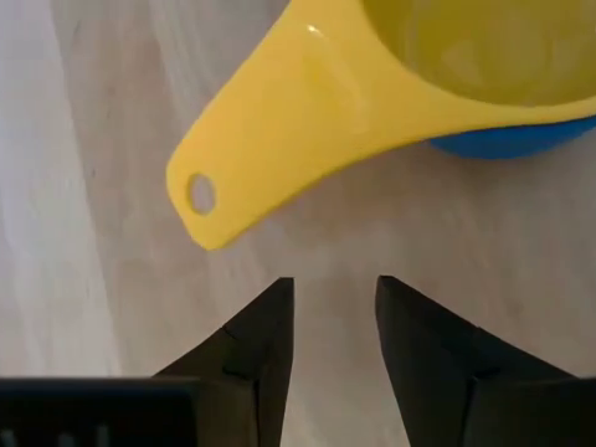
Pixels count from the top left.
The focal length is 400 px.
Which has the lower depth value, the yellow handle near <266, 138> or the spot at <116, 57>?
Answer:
The yellow handle near <266, 138>.
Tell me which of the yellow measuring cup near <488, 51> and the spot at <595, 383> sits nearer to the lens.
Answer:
The spot at <595, 383>.
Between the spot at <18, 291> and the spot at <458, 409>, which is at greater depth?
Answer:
The spot at <18, 291>.
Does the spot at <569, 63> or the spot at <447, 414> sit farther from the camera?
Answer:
The spot at <569, 63>.
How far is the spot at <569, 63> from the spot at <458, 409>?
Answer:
~10.2 cm.
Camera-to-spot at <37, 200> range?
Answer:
~17.5 cm.
